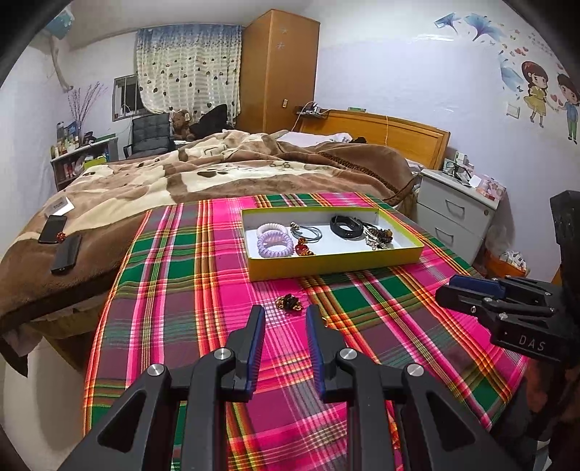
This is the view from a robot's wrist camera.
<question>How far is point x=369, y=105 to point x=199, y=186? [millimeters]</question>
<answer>1508mm</answer>
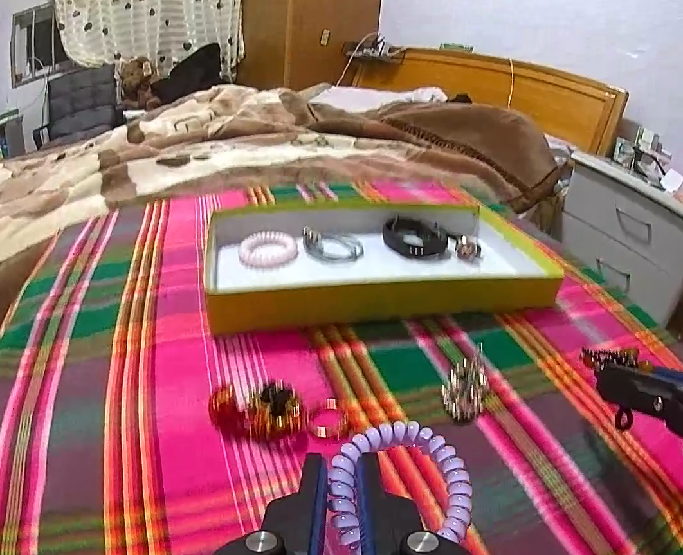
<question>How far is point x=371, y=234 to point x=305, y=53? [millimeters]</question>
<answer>1923mm</answer>
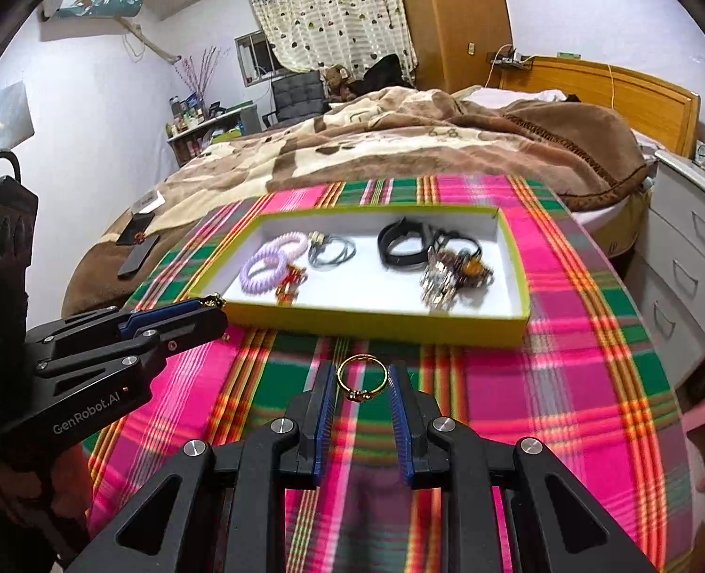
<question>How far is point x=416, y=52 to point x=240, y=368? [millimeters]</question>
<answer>2666mm</answer>
